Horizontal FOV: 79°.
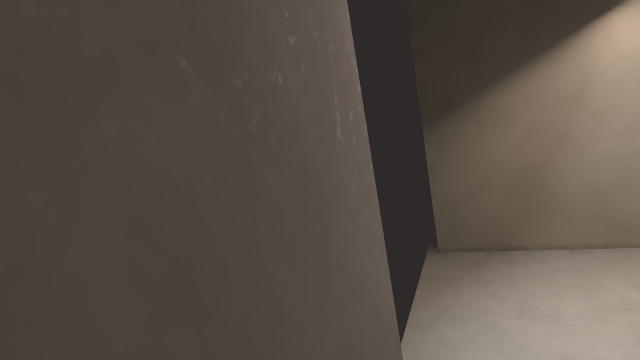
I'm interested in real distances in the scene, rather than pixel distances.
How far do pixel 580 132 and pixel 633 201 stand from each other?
0.618 metres

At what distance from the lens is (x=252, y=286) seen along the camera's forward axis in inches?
21.34

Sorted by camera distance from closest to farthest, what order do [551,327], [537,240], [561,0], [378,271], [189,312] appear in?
[189,312] < [378,271] < [551,327] < [561,0] < [537,240]

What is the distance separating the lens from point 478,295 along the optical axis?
257.8 cm

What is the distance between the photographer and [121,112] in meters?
0.371

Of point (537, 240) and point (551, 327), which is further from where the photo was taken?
point (537, 240)

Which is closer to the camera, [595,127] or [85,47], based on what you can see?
[85,47]

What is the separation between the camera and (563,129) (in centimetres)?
283.1

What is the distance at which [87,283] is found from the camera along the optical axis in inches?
12.74

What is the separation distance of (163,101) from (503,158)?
10.024 feet

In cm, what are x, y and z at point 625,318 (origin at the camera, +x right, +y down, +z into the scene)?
(165.0, 74.8, 208.8)

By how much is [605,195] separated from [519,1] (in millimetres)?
1539

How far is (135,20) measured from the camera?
398 millimetres

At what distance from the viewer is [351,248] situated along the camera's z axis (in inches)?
36.94

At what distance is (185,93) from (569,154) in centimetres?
312.3

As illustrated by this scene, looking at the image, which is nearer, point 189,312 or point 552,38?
point 189,312

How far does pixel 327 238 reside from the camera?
31.77 inches

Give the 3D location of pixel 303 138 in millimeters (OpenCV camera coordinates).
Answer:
(-32, -80, 746)

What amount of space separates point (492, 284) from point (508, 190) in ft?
2.623

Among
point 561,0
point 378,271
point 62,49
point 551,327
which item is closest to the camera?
point 62,49

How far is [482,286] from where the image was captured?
2.683 m

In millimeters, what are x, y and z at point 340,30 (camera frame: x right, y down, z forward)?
(55, -398, 1028)

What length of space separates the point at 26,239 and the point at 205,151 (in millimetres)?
222
